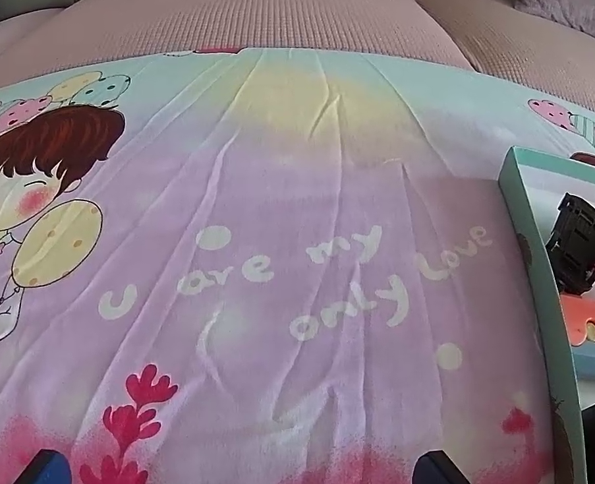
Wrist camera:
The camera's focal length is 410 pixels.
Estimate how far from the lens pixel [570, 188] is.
around 9.6 inches

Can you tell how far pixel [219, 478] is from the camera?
around 5.3 inches

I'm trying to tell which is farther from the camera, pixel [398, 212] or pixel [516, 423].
pixel [398, 212]

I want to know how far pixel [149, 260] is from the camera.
around 8.1 inches

